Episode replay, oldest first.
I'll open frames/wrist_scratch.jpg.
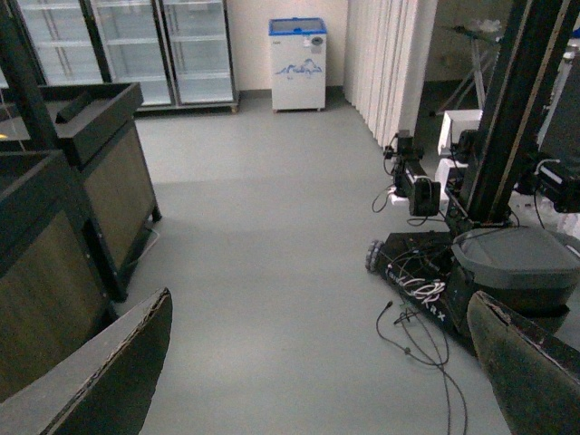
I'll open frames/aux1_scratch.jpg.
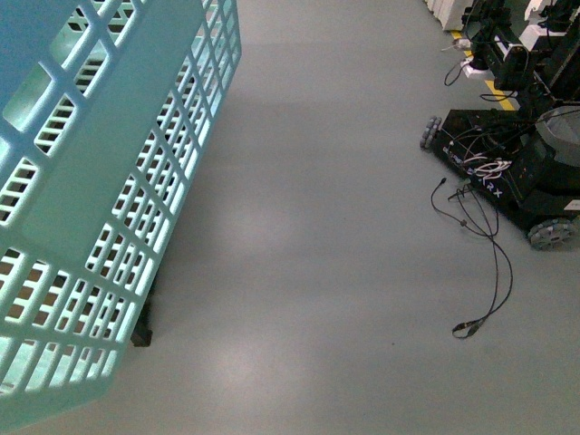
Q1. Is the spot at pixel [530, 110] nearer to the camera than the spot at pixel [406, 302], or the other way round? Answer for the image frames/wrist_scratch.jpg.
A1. I'd say the spot at pixel [530, 110].

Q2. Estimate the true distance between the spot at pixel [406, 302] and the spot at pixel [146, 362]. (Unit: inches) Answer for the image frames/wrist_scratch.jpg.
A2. Around 55.3 in, point to point.

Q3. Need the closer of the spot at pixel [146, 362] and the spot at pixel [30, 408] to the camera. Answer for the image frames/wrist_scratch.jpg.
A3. The spot at pixel [30, 408] is closer.

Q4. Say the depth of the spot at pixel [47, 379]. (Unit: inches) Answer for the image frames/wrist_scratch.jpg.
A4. Somewhere near 2.6 in.

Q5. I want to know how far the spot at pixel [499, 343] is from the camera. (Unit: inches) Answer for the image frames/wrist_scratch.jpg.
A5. Somewhere near 3.4 in.

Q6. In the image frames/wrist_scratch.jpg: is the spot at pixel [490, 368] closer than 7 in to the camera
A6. Yep.

